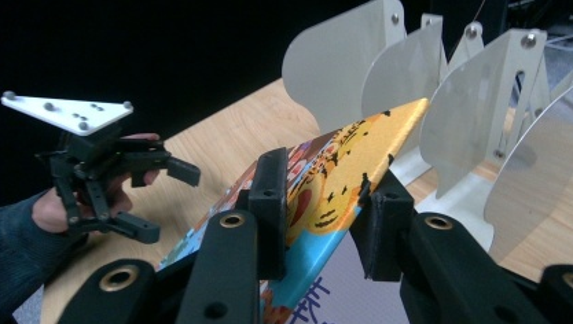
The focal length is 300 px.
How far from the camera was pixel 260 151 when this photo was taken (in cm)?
45.1

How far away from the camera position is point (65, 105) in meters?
0.258

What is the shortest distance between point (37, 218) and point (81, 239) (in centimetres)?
8.9

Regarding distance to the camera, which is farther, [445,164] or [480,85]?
[445,164]

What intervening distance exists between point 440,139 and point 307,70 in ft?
0.471

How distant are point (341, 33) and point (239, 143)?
0.245 metres

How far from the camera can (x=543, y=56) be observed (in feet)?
0.719

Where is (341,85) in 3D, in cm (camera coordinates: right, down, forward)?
(6.1, -8.5, 33.1)

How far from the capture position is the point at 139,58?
91.6 cm

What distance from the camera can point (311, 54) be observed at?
300 mm

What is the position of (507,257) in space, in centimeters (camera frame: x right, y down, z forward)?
(18.7, 8.1, 24.9)

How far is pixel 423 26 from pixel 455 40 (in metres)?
1.296

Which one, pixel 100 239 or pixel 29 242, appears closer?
pixel 29 242

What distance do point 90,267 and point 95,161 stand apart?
6.53 inches

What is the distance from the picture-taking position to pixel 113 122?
278 mm

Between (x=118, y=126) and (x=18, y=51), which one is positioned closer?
(x=118, y=126)

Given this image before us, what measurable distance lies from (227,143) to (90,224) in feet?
0.826

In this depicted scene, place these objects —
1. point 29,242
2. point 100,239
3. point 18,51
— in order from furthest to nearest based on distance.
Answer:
1. point 18,51
2. point 100,239
3. point 29,242

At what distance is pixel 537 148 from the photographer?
0.151m

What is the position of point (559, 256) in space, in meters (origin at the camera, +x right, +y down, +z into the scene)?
(0.222, 0.077, 0.240)

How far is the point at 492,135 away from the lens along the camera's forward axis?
0.284 meters

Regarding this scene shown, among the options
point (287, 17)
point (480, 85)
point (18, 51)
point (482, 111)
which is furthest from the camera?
point (287, 17)

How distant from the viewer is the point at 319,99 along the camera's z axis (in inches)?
12.91
